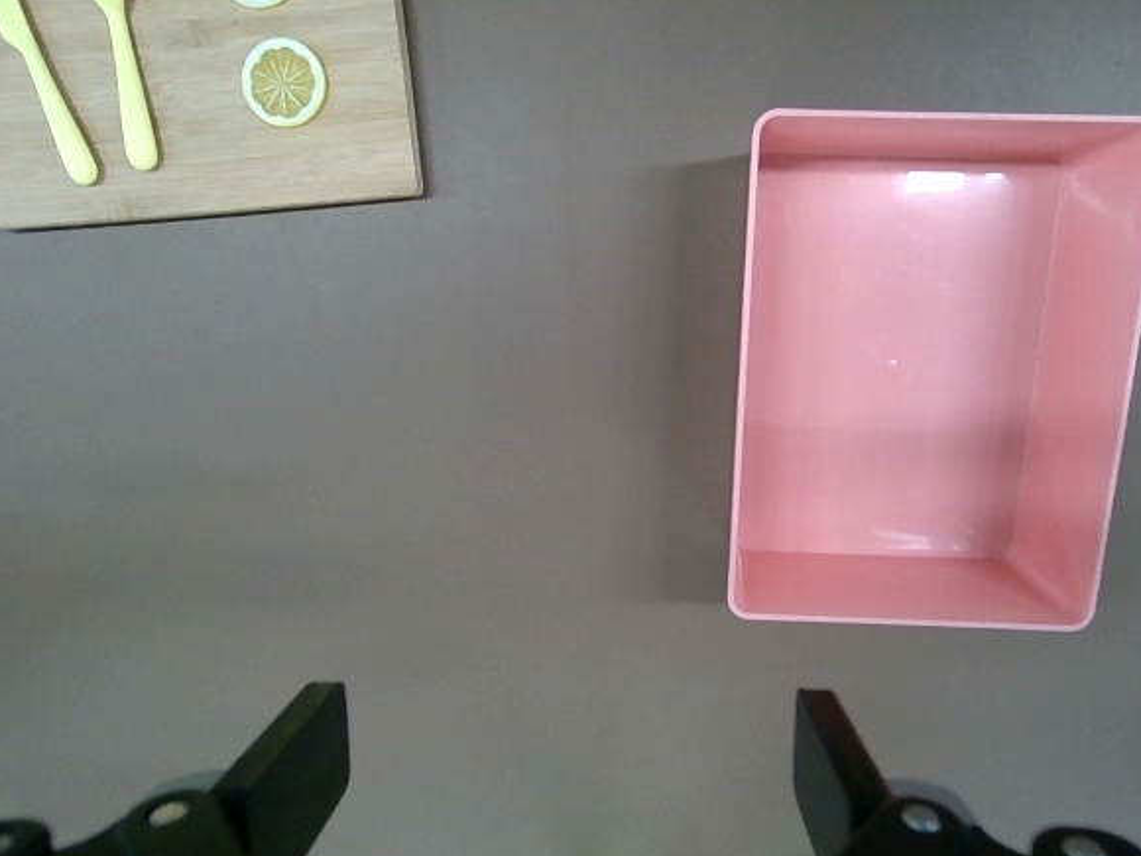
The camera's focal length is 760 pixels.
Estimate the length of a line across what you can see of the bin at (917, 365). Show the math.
Actual span ≈ 25.0 cm
Opposite edges: (739, 358), (1134, 377)
Span in pixels = √((1134 − 739)² + (377 − 358)²) = 395 px
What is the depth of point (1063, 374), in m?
0.527
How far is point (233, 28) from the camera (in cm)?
52.5
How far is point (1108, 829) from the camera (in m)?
0.627
